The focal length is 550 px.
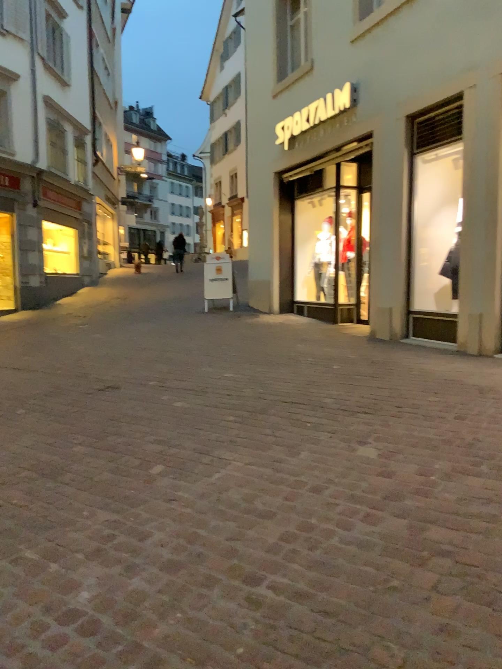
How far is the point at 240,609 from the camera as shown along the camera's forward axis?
1948mm

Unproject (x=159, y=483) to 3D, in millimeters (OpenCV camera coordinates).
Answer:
(-502, 868, 3066)

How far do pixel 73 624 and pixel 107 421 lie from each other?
2387mm

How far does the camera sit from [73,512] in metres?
2.82

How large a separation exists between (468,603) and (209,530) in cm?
112

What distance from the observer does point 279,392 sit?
4.52 meters

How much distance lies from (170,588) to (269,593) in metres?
0.39

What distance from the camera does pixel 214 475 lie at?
122 inches

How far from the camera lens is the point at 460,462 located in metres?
2.90

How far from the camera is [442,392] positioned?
13.6 feet

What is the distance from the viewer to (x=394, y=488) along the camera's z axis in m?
2.71

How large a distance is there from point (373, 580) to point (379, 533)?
0.33m

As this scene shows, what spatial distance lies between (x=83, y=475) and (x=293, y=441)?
4.19ft

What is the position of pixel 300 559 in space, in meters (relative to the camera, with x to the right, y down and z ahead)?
(0.20, 0.93, 2.21)

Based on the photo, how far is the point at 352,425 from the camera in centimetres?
362

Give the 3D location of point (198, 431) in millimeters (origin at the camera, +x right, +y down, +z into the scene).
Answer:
(-355, 721, 3828)

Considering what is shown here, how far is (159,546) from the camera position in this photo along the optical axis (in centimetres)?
241
